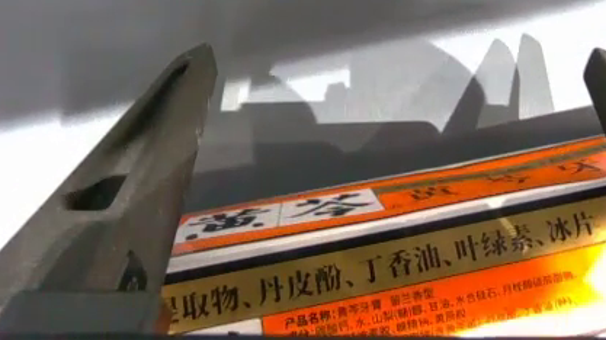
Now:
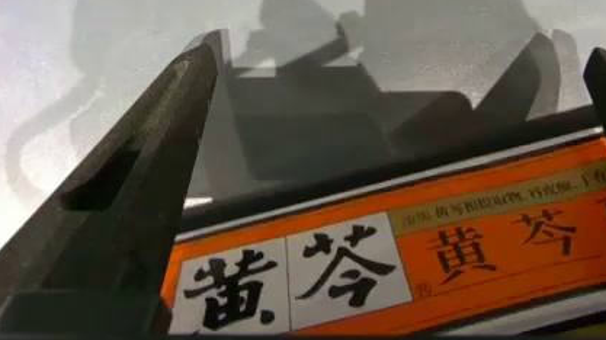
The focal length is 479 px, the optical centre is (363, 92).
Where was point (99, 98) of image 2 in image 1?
out of view
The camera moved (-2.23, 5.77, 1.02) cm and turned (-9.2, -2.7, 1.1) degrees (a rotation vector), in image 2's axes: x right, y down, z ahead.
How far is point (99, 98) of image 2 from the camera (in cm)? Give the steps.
Same point in image 1: out of view, so can't triangulate
Estimated depth ≈ 13.6 cm
